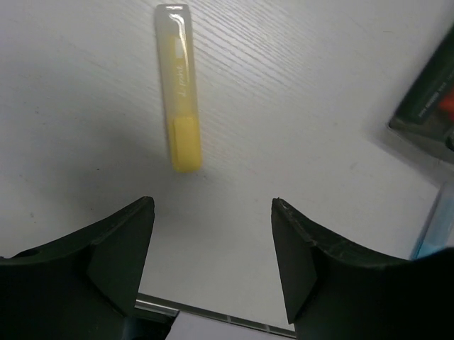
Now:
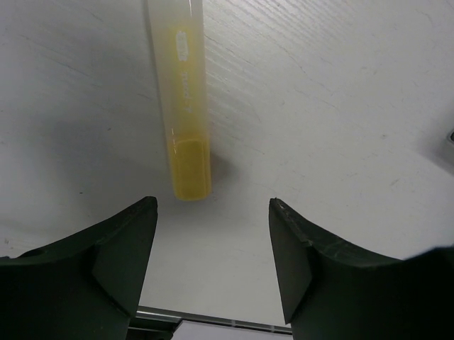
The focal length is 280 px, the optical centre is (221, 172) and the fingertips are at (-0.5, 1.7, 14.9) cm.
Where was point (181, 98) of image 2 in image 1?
[177, 84]
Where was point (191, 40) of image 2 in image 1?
[185, 43]
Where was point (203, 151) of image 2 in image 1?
[196, 127]
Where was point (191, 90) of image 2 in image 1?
[185, 79]
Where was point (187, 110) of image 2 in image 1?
[182, 94]
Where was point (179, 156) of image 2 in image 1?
[177, 130]
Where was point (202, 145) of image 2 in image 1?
[195, 123]
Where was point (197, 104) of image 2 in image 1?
[190, 91]
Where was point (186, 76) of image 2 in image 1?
[182, 69]
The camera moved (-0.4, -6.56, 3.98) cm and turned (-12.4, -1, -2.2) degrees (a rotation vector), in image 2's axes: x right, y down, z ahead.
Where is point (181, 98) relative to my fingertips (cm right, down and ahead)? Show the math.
In image 1: (177, 84)
Lens distortion: small
With the camera's turn undone = (177, 84) rotated by (12.4, 1, 2.2) degrees = (183, 10)
Parallax in y = 10 - 98 = -88 px
Pixels from centre = 10 - 172 = -162 px
Depth = (focal length × move down - pixels from centre × move ahead) / parallax = (280 × (-6.56) - (-162) × 3.98) / (-88) = (-1836.8 - (-644.76)) / (-88) = -1192.04 / (-88) = 13.5 cm
Right of the camera = (x - centre x) × depth / focal length = (181 - 221) × 13.5 / 280 = -1.9 cm
Down from the camera = (y - centre y) × depth / focal length = (98 - 172) × 13.5 / 280 = -3.6 cm
Offset = (right, down, depth) - fingertips = (-1.9, -3.6, 13.5) - (-0.5, 1.7, 14.9) = (-1.4, -5.3, -1.4) cm
Between the fingers? no
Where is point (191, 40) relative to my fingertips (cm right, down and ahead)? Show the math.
In image 1: (185, 43)
Lens distortion: small
With the camera's turn undone = (185, 43) rotated by (12.4, 1, 2.2) degrees = (192, -41)
Parallax in y = -41 - 40 = -81 px
Pixels from centre = -41 - 172 = -213 px
Depth = (focal length × move down - pixels from centre × move ahead) / parallax = (280 × (-6.56) - (-213) × 3.98) / (-81) = (-1836.8 - (-847.74)) / (-81) = -989.06 / (-81) = 12.2 cm
Right of the camera = (x - centre x) × depth / focal length = (191 - 221) × 12.2 / 280 = -1.3 cm
Down from the camera = (y - centre y) × depth / focal length = (40 - 172) × 12.2 / 280 = -5.8 cm
Offset = (right, down, depth) - fingertips = (-1.3, -5.8, 12.2) - (-0.5, 1.7, 14.9) = (-0.8, -7.5, -2.7) cm
Between the fingers? no
